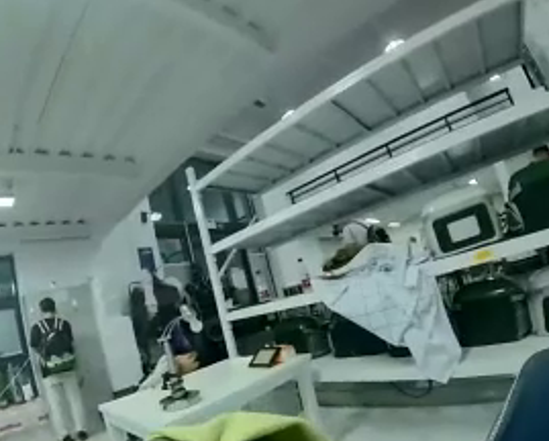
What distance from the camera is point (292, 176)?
226.1 cm

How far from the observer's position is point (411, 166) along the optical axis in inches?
48.33

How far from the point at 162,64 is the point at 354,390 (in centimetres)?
265.0

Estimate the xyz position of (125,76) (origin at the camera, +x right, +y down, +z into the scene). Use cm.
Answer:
(-104.6, -110.3, 206.9)

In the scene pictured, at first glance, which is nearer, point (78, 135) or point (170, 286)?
point (78, 135)

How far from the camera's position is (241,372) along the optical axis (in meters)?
1.22

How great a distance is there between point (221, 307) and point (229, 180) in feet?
2.62

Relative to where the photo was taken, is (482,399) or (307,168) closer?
(482,399)

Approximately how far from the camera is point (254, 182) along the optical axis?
6.975 feet

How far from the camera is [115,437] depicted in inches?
37.55

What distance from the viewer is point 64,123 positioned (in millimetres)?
2219

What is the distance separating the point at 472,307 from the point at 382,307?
0.40 m

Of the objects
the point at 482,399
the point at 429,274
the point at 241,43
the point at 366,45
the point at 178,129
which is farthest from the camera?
the point at 366,45

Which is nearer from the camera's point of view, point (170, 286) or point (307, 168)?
point (307, 168)

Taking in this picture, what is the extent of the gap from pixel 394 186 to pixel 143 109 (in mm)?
2097

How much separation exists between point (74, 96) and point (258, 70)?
4.546ft

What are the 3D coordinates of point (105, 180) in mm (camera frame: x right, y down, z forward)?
(-1859, -503, 3148)

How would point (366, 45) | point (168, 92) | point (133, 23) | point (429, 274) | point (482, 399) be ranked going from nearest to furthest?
1. point (429, 274)
2. point (482, 399)
3. point (133, 23)
4. point (168, 92)
5. point (366, 45)

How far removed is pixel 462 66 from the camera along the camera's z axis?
1.36m

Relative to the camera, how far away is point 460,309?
118.6 centimetres

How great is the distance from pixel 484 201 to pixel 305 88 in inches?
221.97

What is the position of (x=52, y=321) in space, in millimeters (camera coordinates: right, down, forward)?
(-2312, 992, 2573)

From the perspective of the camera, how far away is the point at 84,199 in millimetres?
3520
